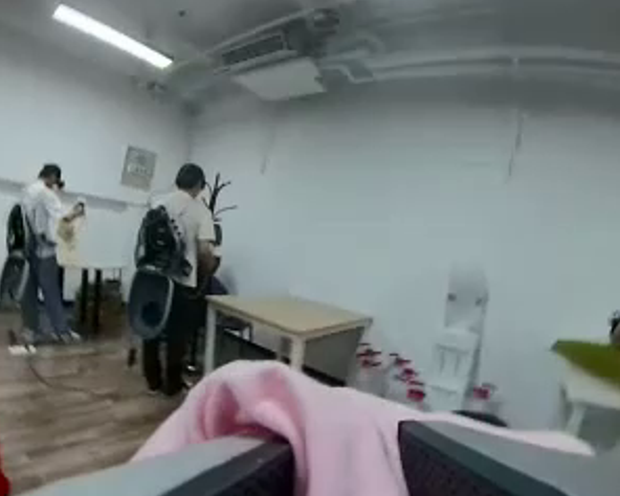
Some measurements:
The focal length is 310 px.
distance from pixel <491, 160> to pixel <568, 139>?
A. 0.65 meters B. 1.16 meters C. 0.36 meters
A
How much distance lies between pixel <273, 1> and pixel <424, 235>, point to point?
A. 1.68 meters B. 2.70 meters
B
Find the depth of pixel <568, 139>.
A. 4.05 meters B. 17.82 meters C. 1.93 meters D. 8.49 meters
C
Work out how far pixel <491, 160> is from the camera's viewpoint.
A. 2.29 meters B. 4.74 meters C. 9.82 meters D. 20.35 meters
A
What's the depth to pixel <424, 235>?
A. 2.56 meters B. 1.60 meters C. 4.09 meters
A
